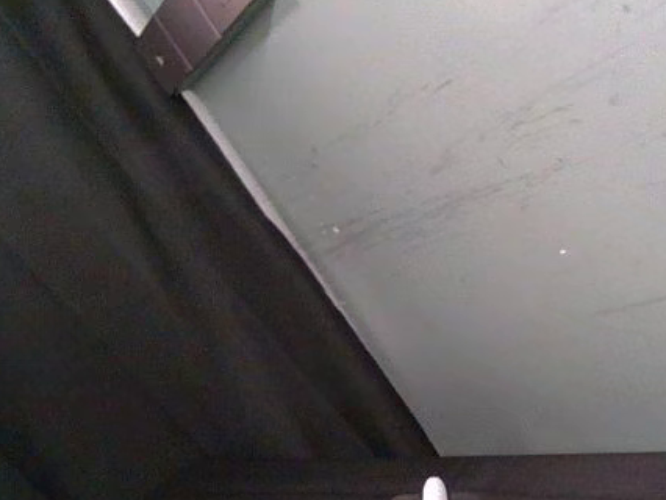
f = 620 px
Could you tell me how far apart point (x=185, y=82) and point (x=85, y=316) really are? Give it in inches. Return JSON.
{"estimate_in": 14.5}
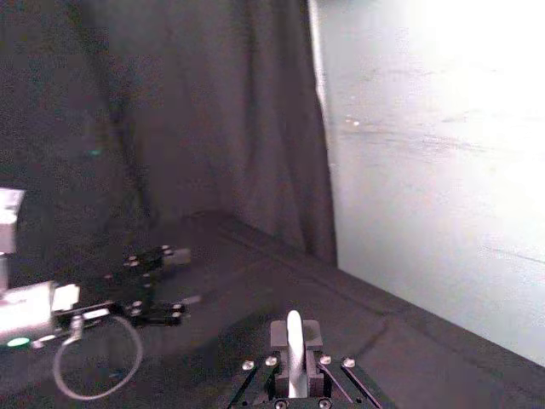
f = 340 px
Could you tell me how far apart point (x=54, y=149) and point (x=103, y=204) really are? Give it in inches. Return JSON.
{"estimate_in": 6.1}
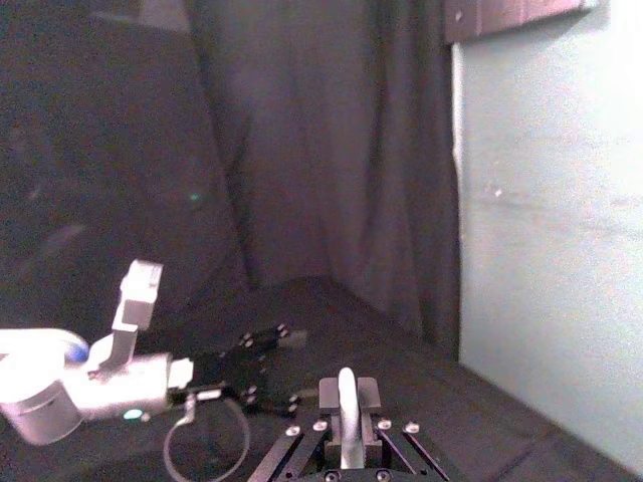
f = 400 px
Could you tell me how far apart point (x=498, y=271) and point (x=276, y=306) really are? Give it in inches. Return JSON.
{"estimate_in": 18.8}
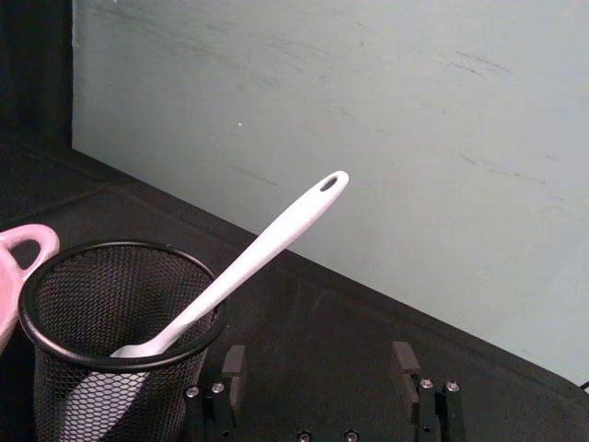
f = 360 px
Could you tell me how far apart point (x=420, y=40) and point (x=375, y=225) really are? Give it in inches. Return JSON.
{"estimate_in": 13.1}
